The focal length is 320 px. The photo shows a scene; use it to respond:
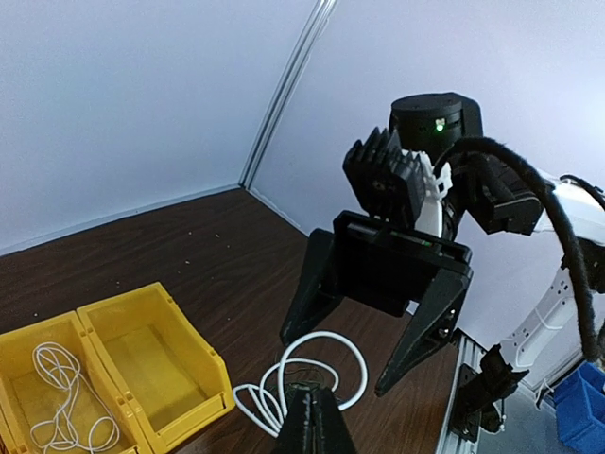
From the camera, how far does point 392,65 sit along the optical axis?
0.637 m

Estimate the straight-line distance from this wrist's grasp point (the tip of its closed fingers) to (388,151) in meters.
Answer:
0.111

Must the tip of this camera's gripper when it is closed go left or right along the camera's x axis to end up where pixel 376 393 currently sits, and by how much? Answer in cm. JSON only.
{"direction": "right", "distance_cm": 3.5}

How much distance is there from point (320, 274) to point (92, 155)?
1.566 ft

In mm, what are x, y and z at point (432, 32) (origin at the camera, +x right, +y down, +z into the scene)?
(269, -450, 570)

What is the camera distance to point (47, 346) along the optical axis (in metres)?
0.260

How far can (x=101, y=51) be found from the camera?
346 mm

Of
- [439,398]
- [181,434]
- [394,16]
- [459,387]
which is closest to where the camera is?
[181,434]

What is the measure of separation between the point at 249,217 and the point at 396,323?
1.369 feet

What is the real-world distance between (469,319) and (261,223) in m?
0.568

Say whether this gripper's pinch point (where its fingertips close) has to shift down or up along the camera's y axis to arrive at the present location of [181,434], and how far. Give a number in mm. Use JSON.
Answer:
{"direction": "down", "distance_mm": 160}

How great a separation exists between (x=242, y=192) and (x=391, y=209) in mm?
706

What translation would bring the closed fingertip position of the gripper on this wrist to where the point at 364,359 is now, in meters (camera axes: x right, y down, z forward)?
(0.095, 0.167, 0.441)

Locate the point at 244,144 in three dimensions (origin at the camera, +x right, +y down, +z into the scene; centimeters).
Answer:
(-17.5, -24.3, 80.4)

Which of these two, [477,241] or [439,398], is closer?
[439,398]

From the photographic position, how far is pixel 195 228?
62.8 cm

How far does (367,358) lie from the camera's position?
0.537 m

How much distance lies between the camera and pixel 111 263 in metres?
0.453

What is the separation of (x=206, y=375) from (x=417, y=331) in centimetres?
28.6

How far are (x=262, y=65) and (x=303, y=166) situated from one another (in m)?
0.281

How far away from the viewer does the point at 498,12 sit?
1.593 feet

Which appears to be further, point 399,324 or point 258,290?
point 399,324

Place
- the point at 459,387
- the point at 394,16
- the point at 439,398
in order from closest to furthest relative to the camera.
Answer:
the point at 439,398 < the point at 459,387 < the point at 394,16

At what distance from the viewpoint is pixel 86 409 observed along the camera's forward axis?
10.45 inches

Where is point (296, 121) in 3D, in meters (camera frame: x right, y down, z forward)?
(-0.037, -0.298, 0.790)

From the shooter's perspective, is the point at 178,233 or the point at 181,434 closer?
the point at 181,434

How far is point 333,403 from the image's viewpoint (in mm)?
80
